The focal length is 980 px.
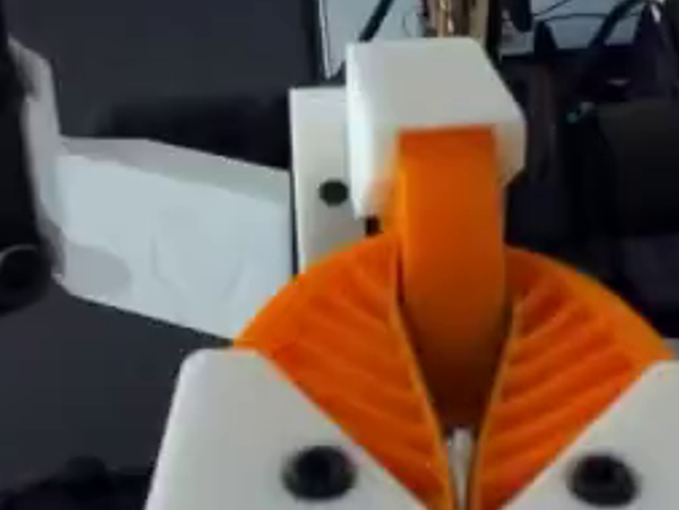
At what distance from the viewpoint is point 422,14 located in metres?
2.56

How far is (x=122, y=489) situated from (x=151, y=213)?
1824mm

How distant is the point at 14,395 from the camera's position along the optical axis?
244.4 cm

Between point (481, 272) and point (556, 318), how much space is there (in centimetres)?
1.6

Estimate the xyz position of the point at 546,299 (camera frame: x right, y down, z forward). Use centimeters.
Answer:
(3.7, 0.8, 17.3)

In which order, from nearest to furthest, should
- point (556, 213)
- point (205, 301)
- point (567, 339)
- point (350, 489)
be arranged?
point (350, 489) < point (567, 339) < point (205, 301) < point (556, 213)

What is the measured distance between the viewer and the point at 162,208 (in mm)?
307

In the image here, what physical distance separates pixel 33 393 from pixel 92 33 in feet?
4.01

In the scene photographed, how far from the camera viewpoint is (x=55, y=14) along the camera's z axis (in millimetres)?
3167

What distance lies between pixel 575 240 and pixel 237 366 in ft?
0.93

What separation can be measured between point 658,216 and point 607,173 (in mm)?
32

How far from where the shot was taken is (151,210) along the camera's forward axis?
30.9 centimetres

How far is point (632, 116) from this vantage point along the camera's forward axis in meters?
0.43

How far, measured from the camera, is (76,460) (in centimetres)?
205.3

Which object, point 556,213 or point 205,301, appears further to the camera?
point 556,213

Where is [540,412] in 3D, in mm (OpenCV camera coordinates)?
(33, 25, 158)

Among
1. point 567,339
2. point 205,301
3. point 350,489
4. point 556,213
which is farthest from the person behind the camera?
point 556,213

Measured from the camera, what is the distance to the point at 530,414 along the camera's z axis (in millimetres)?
158

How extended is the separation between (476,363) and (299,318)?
33 mm

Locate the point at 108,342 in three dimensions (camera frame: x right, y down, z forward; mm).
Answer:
(-559, 212, 2492)

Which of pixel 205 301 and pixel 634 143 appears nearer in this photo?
pixel 205 301

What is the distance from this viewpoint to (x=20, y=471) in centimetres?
235.6
